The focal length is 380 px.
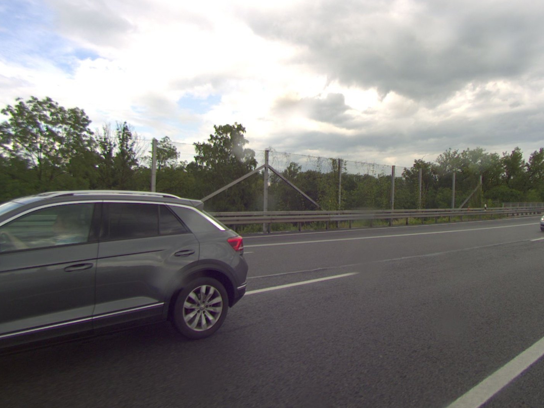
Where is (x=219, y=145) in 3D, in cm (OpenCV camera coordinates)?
(-745, -814, 5534)

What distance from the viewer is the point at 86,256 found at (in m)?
3.48

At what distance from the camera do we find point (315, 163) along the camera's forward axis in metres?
22.9

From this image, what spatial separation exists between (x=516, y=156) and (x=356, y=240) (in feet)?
250

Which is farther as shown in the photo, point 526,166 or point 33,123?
point 526,166

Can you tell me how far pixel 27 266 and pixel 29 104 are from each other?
152ft

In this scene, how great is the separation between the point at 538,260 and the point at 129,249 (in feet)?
32.7

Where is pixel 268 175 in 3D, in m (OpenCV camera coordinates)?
(-0.15, -1.51, 20.68)

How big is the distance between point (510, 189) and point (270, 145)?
66103 millimetres

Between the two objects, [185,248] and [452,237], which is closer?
[185,248]

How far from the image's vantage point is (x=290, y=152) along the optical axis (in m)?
21.5

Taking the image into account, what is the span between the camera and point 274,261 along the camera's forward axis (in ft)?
30.0

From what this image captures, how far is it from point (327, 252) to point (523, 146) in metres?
81.7

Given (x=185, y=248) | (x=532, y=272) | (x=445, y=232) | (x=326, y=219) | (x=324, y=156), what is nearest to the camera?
(x=185, y=248)

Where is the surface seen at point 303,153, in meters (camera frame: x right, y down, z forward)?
(1.84, -2.80, 22.01)

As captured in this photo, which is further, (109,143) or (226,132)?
(109,143)

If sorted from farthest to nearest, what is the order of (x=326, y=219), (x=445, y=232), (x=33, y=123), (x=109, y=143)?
(x=109, y=143) → (x=33, y=123) → (x=326, y=219) → (x=445, y=232)

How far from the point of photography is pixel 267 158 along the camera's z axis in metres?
20.5

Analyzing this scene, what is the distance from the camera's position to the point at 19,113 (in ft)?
134

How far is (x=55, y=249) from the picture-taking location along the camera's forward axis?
3.36 metres

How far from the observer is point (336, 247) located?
11.7 m

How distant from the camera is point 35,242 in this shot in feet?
12.4

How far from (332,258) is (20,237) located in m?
7.04
